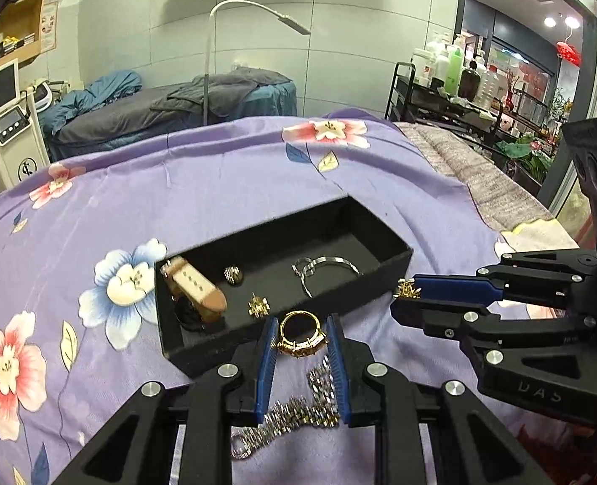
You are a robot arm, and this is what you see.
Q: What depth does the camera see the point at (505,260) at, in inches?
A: 4.9in or so.
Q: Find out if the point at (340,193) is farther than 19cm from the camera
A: yes
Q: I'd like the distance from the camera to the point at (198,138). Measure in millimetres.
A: 447mm.
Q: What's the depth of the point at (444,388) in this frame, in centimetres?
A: 6.2cm or so.
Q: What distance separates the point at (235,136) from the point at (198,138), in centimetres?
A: Straight line: 7.5cm.
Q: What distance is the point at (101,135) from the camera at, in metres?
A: I'd estimate 0.901m.
